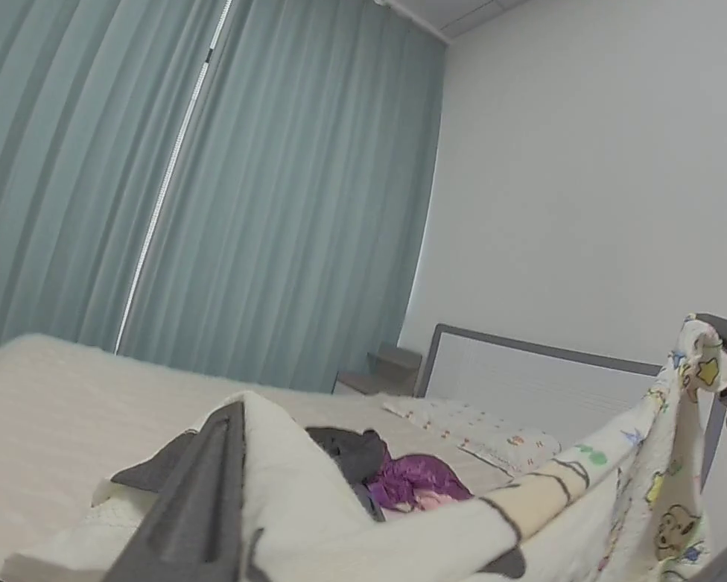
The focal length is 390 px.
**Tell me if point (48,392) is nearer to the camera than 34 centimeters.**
no

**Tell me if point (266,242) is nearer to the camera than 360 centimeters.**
yes

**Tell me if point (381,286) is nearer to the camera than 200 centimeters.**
no

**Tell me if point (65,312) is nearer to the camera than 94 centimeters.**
no

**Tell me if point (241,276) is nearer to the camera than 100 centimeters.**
no

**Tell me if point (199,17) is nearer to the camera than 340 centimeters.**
yes

